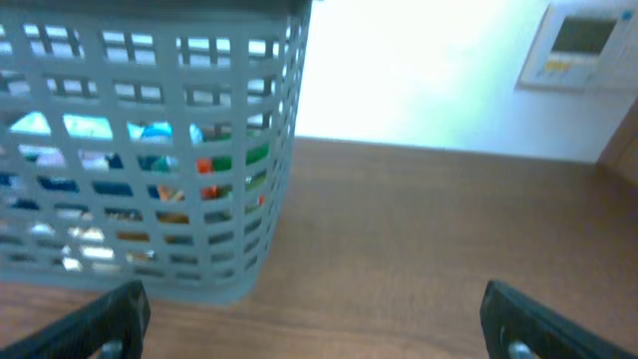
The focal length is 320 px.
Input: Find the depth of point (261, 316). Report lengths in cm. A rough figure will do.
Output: 30 cm.
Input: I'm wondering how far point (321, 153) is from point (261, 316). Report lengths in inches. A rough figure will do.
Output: 13 in.
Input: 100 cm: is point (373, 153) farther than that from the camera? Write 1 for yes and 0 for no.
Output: 0
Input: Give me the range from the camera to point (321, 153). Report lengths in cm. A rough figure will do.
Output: 58 cm.
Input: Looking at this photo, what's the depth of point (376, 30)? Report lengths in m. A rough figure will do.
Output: 0.53 m.
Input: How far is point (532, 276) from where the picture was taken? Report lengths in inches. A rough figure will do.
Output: 14 in.
